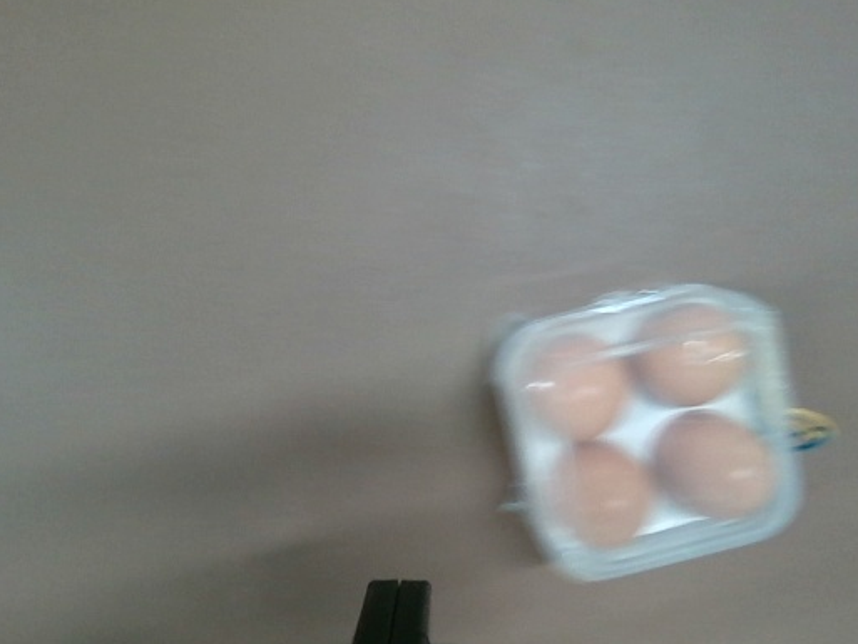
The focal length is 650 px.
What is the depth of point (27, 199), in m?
0.272
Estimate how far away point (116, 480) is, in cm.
28.6
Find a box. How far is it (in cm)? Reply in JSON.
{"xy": [648, 435], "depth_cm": 26.2}
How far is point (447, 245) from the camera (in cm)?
28.3
